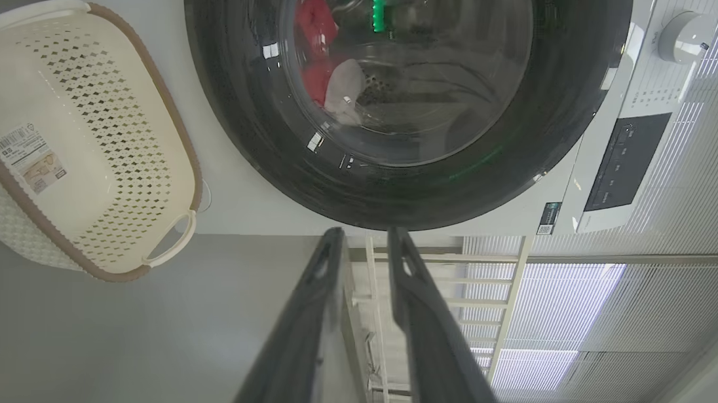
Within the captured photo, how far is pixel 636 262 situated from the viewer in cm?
154.4

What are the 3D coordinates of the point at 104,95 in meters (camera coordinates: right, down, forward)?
(-0.357, -0.149, 0.445)

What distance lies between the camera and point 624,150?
430 mm

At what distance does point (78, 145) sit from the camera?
0.459 m

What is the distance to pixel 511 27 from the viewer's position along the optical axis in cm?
37.6

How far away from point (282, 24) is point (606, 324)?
236.8 cm

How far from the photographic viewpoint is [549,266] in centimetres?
162.6

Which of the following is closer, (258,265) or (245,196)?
(245,196)

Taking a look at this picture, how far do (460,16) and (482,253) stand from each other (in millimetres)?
1499

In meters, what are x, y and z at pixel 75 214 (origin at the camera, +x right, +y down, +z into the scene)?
(-0.405, 0.019, 0.450)

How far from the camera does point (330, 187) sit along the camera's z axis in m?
0.465

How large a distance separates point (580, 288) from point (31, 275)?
83.68 inches

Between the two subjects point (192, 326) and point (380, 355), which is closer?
point (192, 326)

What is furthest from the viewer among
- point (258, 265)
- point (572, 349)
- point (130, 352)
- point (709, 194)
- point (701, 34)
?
point (572, 349)

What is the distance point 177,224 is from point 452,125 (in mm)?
440

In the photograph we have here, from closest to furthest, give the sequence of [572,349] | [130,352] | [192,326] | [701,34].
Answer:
[701,34]
[130,352]
[192,326]
[572,349]

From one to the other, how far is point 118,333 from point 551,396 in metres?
3.028

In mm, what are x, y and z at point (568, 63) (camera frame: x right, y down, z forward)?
(234, -154, 345)

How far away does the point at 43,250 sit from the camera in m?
0.332

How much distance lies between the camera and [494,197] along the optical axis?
428 mm

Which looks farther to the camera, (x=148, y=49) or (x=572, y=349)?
(x=572, y=349)

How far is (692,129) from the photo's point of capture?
1.176m

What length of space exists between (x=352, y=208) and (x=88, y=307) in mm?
420
